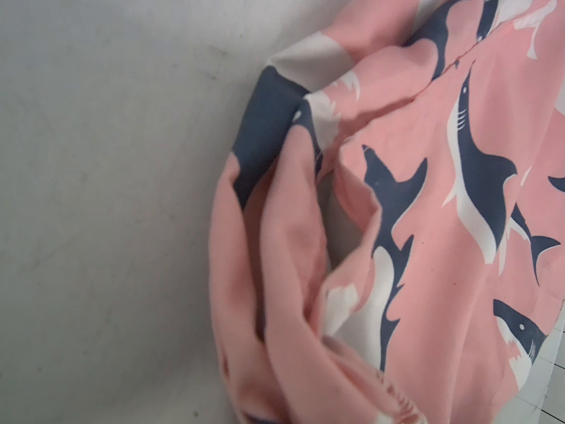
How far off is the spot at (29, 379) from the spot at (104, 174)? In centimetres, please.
5.1 cm.
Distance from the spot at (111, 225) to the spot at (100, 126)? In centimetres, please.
2.4 cm.
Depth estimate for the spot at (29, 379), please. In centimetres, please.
8.4 cm.
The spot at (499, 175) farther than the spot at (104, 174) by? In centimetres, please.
9.0 cm.
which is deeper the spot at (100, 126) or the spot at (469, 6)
The spot at (469, 6).
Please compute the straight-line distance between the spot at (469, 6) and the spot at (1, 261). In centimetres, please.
15.8 cm.
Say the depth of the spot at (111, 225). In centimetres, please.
8.8 cm.
